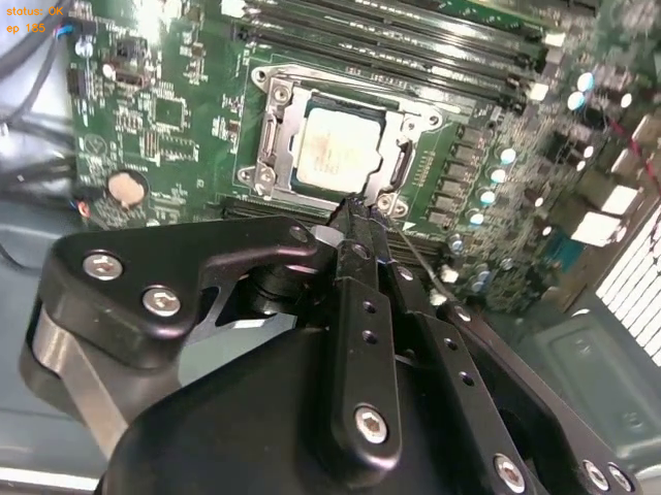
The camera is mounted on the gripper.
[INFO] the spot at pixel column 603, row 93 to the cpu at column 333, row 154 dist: 14.6 cm
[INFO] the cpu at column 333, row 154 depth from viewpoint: 22.2 cm
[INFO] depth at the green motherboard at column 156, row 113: 21.9 cm
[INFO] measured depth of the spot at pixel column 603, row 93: 21.3 cm
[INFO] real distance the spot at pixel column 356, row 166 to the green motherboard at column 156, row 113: 11.2 cm
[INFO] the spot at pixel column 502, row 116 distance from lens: 21.9 cm
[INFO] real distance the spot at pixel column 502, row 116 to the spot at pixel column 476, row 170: 3.2 cm
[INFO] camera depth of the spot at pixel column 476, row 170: 23.6 cm
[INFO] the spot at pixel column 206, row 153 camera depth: 23.1 cm
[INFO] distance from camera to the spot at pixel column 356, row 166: 22.6 cm
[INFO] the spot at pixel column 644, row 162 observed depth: 21.6 cm
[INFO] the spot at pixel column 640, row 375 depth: 19.5 cm
